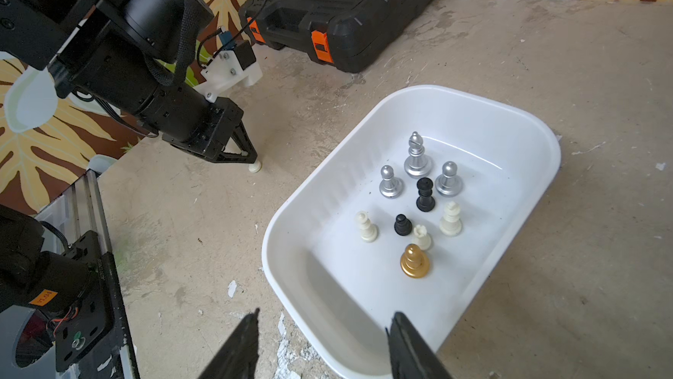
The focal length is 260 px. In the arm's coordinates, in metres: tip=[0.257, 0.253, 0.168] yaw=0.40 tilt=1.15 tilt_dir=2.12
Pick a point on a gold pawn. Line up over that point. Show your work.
Gold pawn: at (413, 260)
Spot straight below the gripper: (381, 364)
Offset right in the image ≈ 0.039 m
Offset up in the image ≈ 0.070 m
Image right, in the arm's axes = (cos(yaw), sin(yaw)) = (cos(0.40), sin(0.40)) = (0.921, 0.389)
Image up, in the arm's axes = (-sin(yaw), cos(yaw)) = (-0.389, 0.921)
Move = offset right · image right + offset up · image up = 0.039 · (0.921, 0.389) + 0.070 · (-0.389, 0.921) = (0.009, 0.080) m
Target = tip + move = (0.257, 0.253) + (0.009, 0.080) = (0.266, 0.333) m
Distance to move = √(0.009² + 0.080²) = 0.081 m
Lined up already (within 0.02 m)? 0.081 ≥ 0.02, so no
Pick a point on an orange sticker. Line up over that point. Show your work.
Orange sticker: at (47, 295)
Spot straight below the gripper: (381, 364)
Offset right in the image ≈ -0.400 m
Offset up in the image ≈ 0.071 m
Image right, in the arm's axes = (cos(yaw), sin(yaw)) = (cos(0.40), sin(0.40)) = (0.921, 0.389)
Image up, in the arm's axes = (-sin(yaw), cos(yaw)) = (-0.389, 0.921)
Move = offset right · image right + offset up · image up = -0.400 · (0.921, 0.389) + 0.071 · (-0.389, 0.921) = (-0.396, -0.090) m
Target = tip + move = (0.257, 0.253) + (-0.396, -0.090) = (-0.139, 0.163) m
Distance to move = √((-0.396)² + (-0.090)²) = 0.406 m
Lined up already (within 0.02 m)? 0.406 ≥ 0.02, so no
